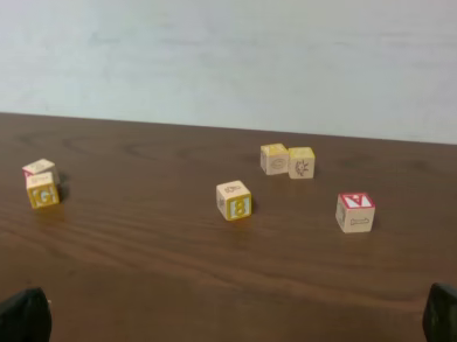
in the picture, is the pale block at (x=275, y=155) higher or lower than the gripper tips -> higher
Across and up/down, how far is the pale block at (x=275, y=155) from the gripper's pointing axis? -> right by 5.5 centimeters, down by 10.1 centimeters
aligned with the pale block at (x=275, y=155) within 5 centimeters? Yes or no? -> no
